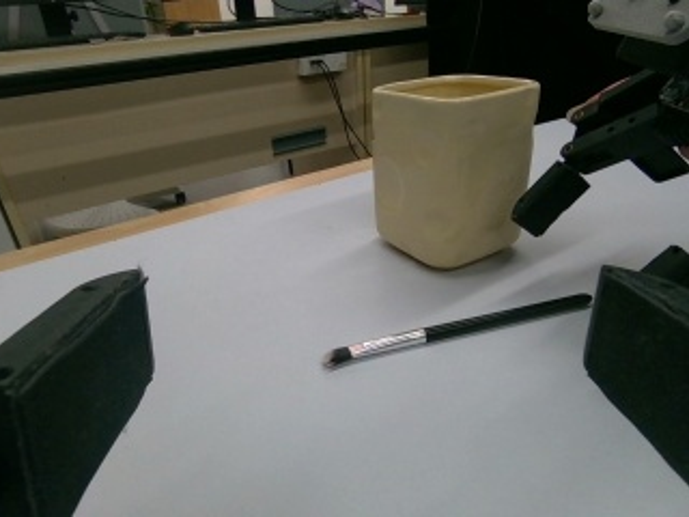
Input: Could you tell me whether the cup at (453, 121) would fit into a gap 2 in wide?
A: Yes B: No
Output: B
Input: Any idea how far the cup at (453, 121) is from the silver ferrule at (390, 343)?
A: 12.9 in B: 7.9 in C: 4.9 in
Output: C
